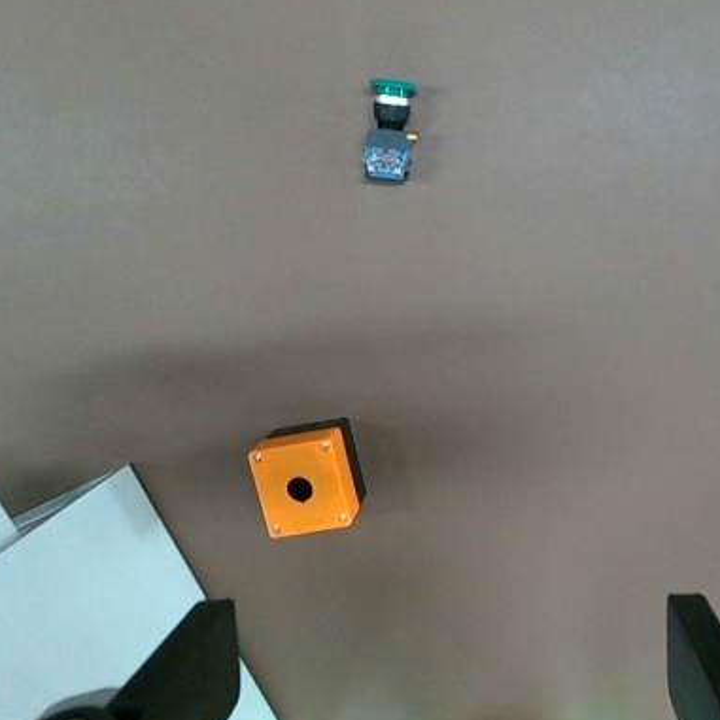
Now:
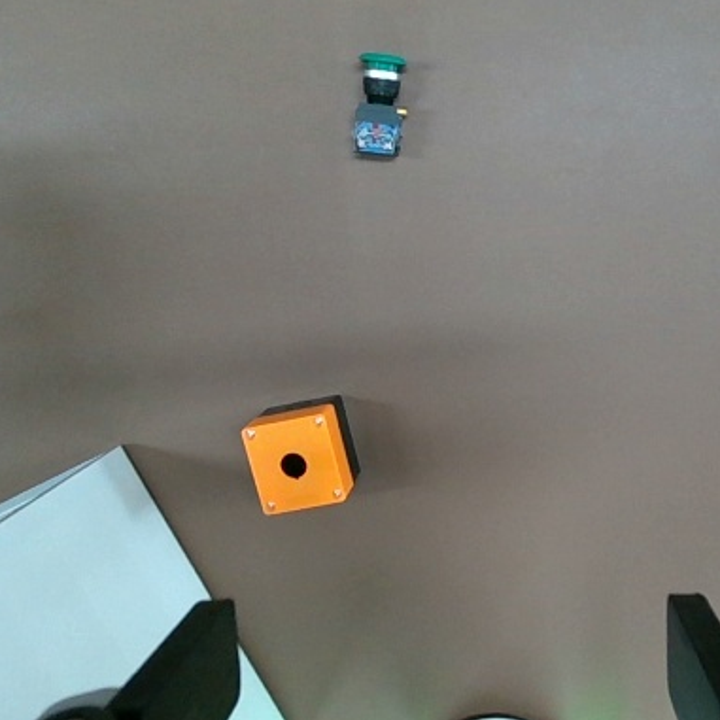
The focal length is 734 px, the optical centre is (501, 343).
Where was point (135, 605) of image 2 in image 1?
[140, 626]
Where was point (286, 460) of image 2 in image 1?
[292, 484]
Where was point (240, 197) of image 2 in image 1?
[250, 219]
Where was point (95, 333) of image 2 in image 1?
[104, 352]
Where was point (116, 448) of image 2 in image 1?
[124, 467]
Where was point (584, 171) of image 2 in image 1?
[594, 197]
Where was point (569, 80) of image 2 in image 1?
[580, 106]
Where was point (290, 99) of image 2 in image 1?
[300, 122]
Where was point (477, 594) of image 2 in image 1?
[481, 617]
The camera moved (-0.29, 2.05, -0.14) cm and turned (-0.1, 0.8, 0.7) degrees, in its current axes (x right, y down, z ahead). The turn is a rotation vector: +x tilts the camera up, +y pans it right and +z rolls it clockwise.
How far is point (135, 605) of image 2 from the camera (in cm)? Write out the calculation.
Match in image 1: (140, 626)
Lens distortion: small
Without the rotation = (140, 626) rotated by (0.1, -0.8, -0.7) degrees = (131, 631)
Parallax in y = 631 - 605 = 26 px
Pixels from centre = 631 - 343 = 288 px
Depth = (focal length · move down - pixels from centre · move ahead) / parallax = (734 · 2.05 - 288 · (-0.14)) / 26 = (1504.7 - (-40.32)) / 26 = 1545.02 / 26 = 59.4 cm
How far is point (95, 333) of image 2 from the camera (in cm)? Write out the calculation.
Match in image 1: (104, 352)
Lens distortion: small
Without the rotation = (104, 352) rotated by (0.1, -0.8, -0.7) degrees = (91, 356)
Parallax in y = 356 - 333 = 23 px
Pixels from centre = 356 - 343 = 13 px
Depth = (focal length · move down - pixels from centre · move ahead) / parallax = (734 · 2.05 - 13 · (-0.14)) / 23 = (1504.7 - (-1.82)) / 23 = 1506.52 / 23 = 65.5 cm
